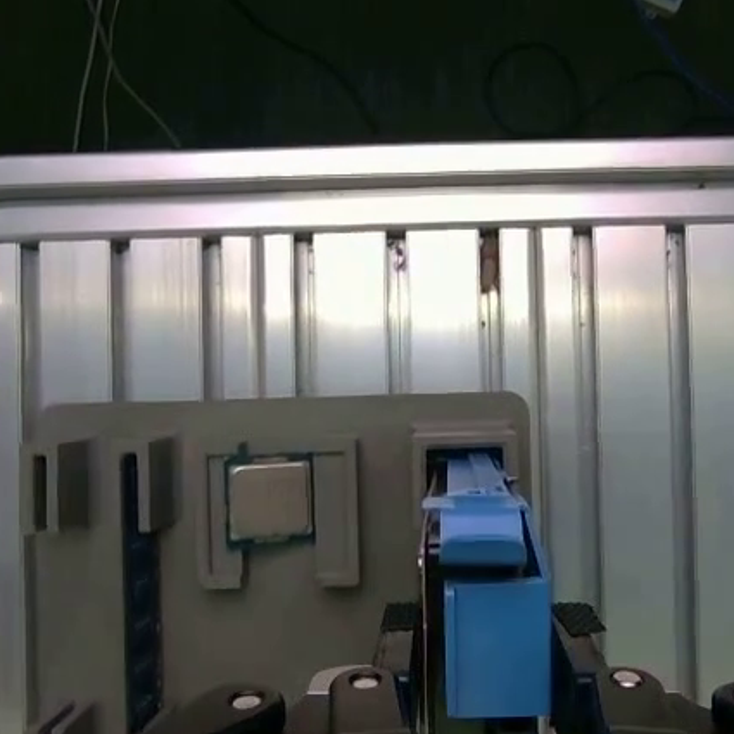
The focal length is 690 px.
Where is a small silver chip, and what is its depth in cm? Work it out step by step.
Location: (268, 489)
Edges: (228, 503), (309, 499)
Size in the image = √((309 − 228)² + (503 − 499)²) = 81 px
Physical size ≈ 3.2 cm
Distance = focal length × physical size ÷ size in the image = 690 × 3.2 ÷ 81 = 27.3 cm
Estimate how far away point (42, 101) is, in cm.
115.1
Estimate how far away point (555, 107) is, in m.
1.139
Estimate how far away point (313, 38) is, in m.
1.140
